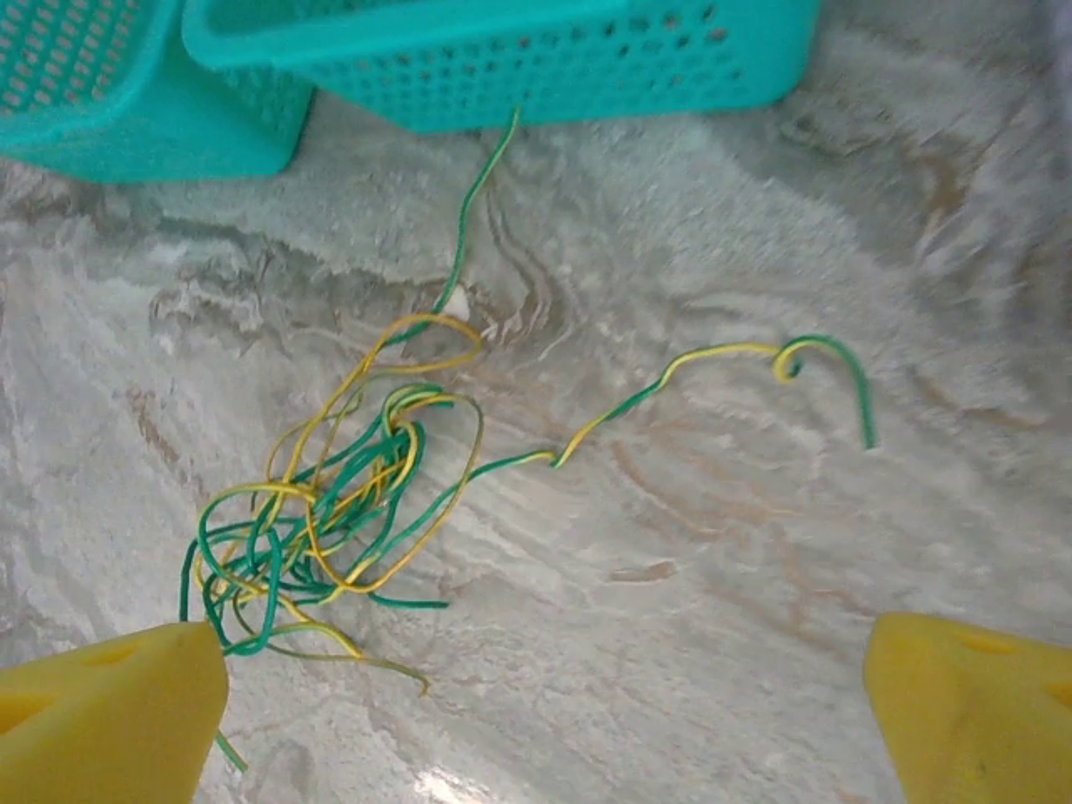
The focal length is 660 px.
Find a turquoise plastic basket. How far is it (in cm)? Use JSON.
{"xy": [438, 66], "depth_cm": 24.5}
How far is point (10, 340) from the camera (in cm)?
46.7
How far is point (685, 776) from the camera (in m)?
0.21
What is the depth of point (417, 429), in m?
0.27
